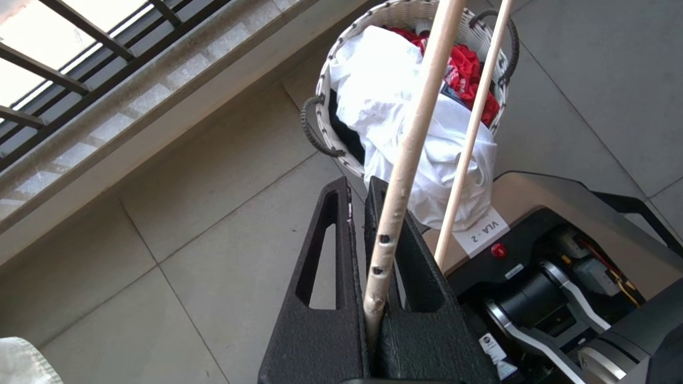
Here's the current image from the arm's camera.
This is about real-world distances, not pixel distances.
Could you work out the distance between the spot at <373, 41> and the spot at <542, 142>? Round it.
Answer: Roughly 24 inches in a straight line.
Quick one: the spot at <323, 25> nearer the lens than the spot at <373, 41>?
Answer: No
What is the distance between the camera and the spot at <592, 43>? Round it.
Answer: Roughly 45 inches from the viewpoint.
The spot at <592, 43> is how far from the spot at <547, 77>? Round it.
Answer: 6 inches
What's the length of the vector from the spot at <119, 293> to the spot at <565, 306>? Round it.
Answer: The distance is about 48 inches.
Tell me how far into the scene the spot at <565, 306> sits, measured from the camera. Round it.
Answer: 36 inches, roughly.
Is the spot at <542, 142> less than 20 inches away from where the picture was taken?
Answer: No
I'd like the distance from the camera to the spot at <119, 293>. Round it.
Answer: 48 inches or so.
